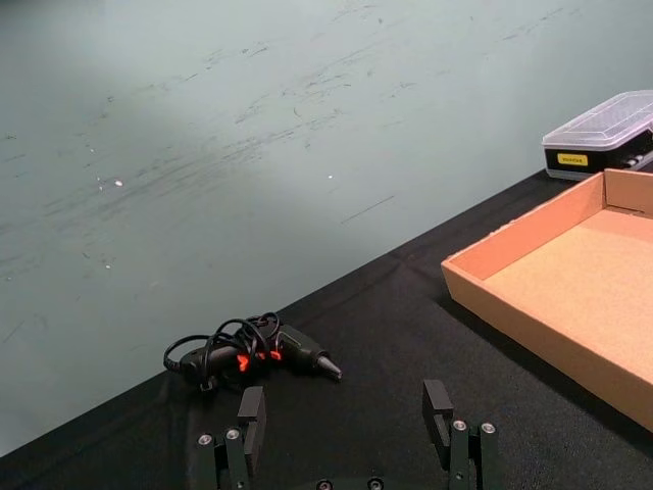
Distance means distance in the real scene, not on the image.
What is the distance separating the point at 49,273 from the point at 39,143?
202 mm

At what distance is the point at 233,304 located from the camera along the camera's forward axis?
2.442 feet

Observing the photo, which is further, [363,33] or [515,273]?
[363,33]

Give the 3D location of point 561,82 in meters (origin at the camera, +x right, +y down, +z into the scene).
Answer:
(0.480, -0.322, 0.819)

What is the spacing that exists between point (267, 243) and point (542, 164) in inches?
24.24

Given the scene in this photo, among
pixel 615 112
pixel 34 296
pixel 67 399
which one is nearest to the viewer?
pixel 615 112

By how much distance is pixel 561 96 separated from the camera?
2.721ft

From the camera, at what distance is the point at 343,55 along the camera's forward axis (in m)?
0.671

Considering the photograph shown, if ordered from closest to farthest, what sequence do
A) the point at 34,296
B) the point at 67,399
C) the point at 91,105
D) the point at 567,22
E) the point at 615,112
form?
the point at 615,112 < the point at 91,105 < the point at 34,296 < the point at 67,399 < the point at 567,22

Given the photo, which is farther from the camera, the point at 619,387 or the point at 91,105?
the point at 91,105

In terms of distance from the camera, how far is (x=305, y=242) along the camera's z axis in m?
0.752

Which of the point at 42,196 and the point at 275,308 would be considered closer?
the point at 42,196

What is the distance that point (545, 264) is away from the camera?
0.358 metres

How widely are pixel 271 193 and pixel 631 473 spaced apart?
1.955 ft

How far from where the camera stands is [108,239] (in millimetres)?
646

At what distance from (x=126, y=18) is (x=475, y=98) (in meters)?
0.609

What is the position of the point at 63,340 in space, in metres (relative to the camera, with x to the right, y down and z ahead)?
(-0.446, 0.171, 0.672)

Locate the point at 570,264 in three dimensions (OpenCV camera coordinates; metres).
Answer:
(0.210, 0.022, 0.345)

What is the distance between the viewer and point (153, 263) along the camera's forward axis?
0.678 meters

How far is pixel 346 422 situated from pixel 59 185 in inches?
22.30

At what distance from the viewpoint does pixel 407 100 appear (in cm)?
72.9

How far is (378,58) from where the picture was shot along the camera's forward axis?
690 millimetres

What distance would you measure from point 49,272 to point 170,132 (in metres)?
0.296
